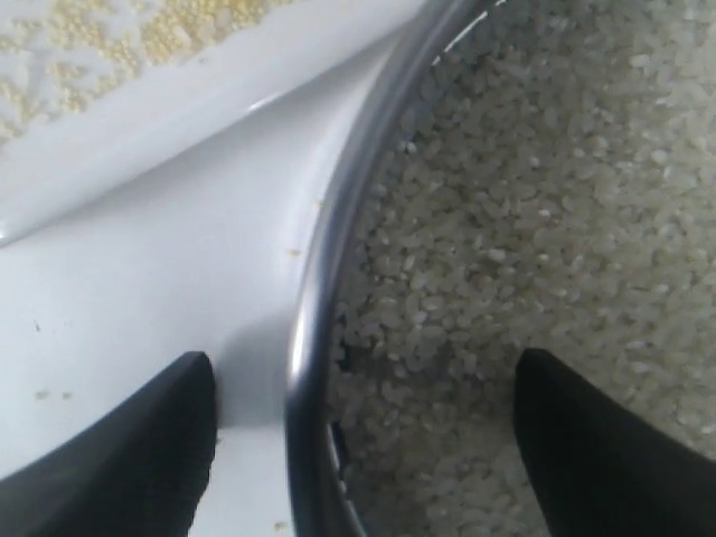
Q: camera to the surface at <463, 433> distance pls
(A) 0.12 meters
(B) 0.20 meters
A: A
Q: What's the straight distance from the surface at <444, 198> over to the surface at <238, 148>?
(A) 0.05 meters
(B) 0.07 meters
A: A
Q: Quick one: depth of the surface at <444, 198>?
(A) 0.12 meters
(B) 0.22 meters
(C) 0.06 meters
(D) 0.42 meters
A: A
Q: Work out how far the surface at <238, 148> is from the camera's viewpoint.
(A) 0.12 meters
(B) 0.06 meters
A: A
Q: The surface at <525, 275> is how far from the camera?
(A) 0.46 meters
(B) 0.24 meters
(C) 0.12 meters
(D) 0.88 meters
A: C
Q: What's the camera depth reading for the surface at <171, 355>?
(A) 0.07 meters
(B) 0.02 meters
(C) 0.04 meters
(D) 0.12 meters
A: D
